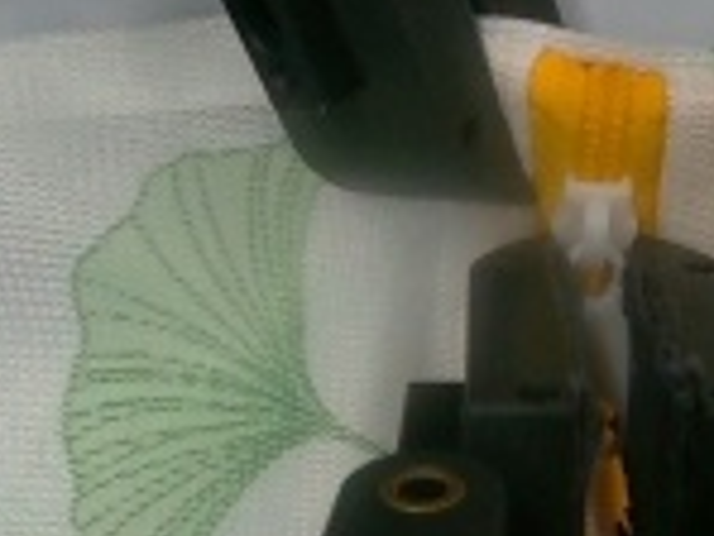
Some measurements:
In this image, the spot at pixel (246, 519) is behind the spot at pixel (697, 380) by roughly five centimetres.
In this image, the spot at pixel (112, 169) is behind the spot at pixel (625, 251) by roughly four centimetres.
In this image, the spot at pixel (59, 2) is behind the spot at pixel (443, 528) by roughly eight centimetres.
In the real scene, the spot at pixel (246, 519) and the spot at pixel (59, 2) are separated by seven centimetres, point to point.
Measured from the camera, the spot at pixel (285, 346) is thirteen centimetres away.
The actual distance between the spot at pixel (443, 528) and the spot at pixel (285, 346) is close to seven centimetres.
